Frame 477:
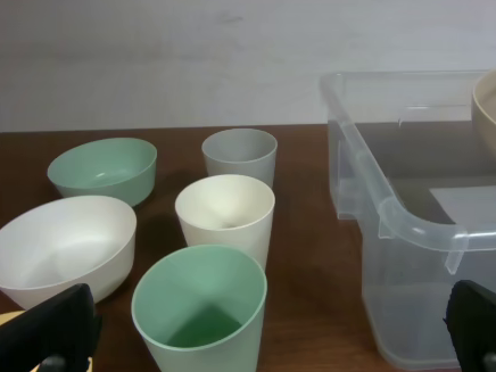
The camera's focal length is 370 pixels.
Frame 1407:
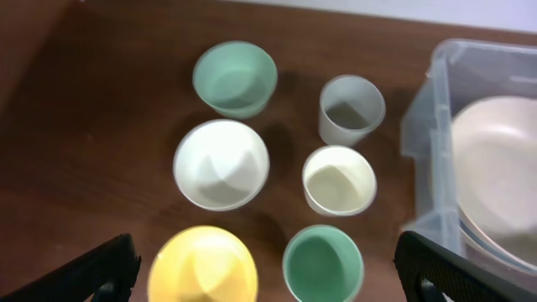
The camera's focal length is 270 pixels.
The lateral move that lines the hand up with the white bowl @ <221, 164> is 0.07 meters to the left.
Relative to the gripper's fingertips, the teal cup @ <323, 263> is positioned 0.07 meters to the right, 0.20 meters down and 0.17 meters forward.
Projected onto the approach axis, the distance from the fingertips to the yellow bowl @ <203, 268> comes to 0.17 meters.
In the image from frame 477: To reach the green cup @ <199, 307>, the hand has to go left.
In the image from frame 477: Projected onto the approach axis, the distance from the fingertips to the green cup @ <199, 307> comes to 0.12 meters.
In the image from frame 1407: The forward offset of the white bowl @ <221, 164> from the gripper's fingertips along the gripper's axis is 0.28 meters.
